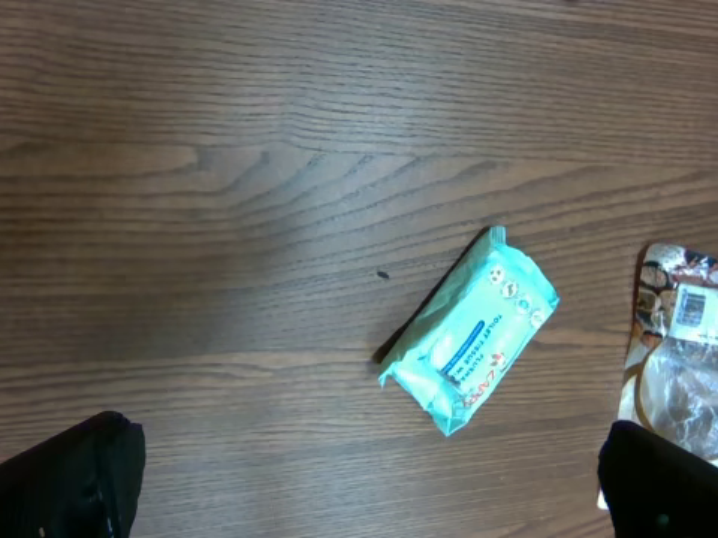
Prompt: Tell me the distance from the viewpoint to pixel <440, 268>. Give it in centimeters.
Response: 32.3 centimeters

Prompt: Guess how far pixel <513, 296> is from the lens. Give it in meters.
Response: 0.316 meters

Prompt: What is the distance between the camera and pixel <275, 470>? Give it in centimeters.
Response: 32.3 centimeters

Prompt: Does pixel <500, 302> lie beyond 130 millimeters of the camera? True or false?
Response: True

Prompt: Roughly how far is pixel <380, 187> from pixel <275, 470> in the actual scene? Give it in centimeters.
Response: 19.8 centimeters

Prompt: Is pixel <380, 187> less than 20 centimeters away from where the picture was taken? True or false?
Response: False

